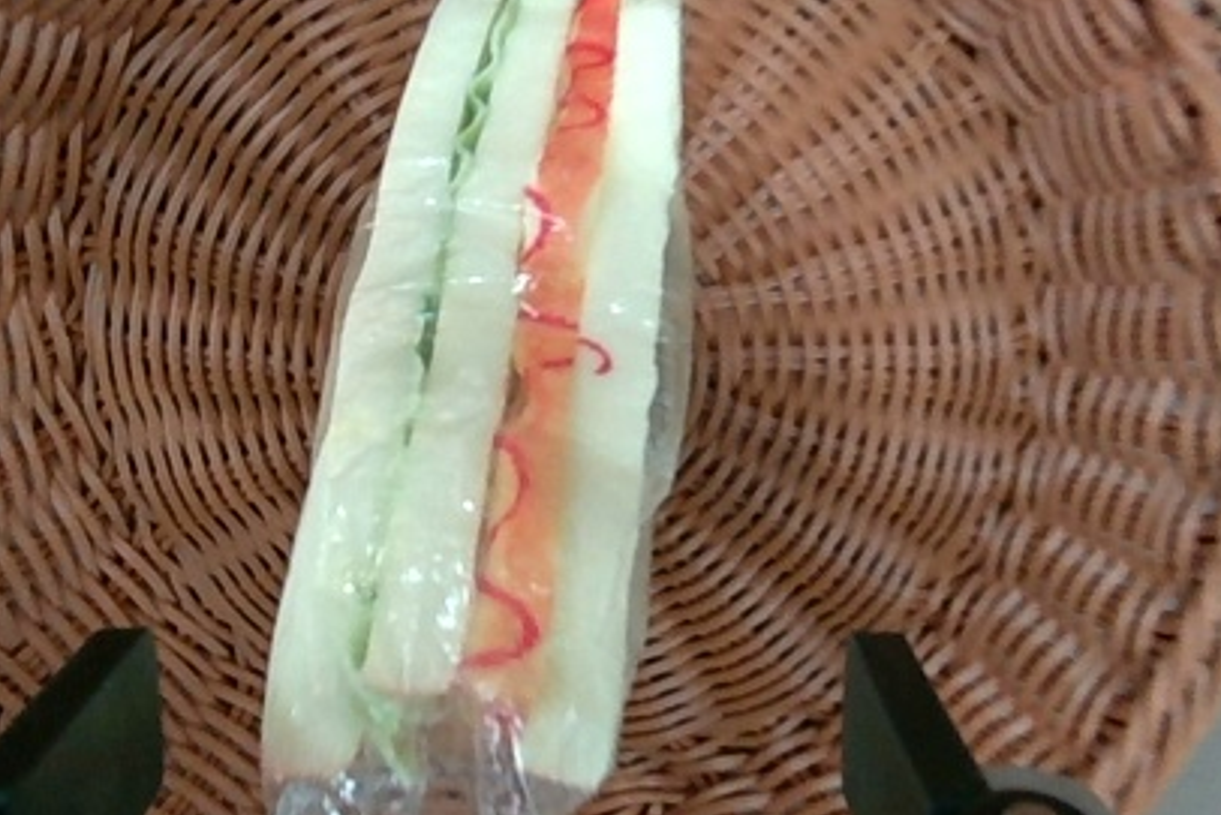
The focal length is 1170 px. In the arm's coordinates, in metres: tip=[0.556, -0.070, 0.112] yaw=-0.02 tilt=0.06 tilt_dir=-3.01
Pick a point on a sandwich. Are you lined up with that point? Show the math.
Sandwich: pixel (515, 413)
Spot straight below the gripper: (511, 650)
Offset right in the image ≈ 0.000 m
Offset up in the image ≈ 0.031 m
Image right, in the arm's axes = (cos(yaw), sin(yaw)) = (cos(-0.02), sin(-0.02)) = (1.000, -0.020)
Image up, in the arm's axes = (-sin(yaw), cos(yaw)) = (0.020, 1.000)
Move = offset right × image right + offset up × image up = 0.000 × (1.000, -0.020) + 0.031 × (0.020, 1.000) = (0.001, 0.031) m
Goal = tip + move = (0.556, -0.070) + (0.001, 0.031) = (0.557, -0.039) m
Distance to move = √(0.001² + 0.031²) = 0.031 m
Lined up (within 0.02 m)? 0.031 ≥ 0.02, so no
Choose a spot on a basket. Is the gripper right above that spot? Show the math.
Basket: pixel (1008, 233)
Spot straight below the gripper: (511, 650)
Offset right in the image ≈ 0.097 m
Offset up in the image ≈ 0.044 m
Image right, in the arm's axes = (cos(yaw), sin(yaw)) = (cos(-0.02), sin(-0.02)) = (1.000, -0.020)
Image up, in the arm's axes = (-sin(yaw), cos(yaw)) = (0.020, 1.000)
Move = offset right × image right + offset up × image up = 0.097 × (1.000, -0.020) + 0.044 × (0.020, 1.000) = (0.098, 0.042) m
Goal = tip + move = (0.556, -0.070) + (0.098, 0.042) = (0.654, -0.028) m
Distance to move = √(0.098² + 0.042²) = 0.107 m
Lined up (within 0.02 m)? 0.107 ≥ 0.02, so no
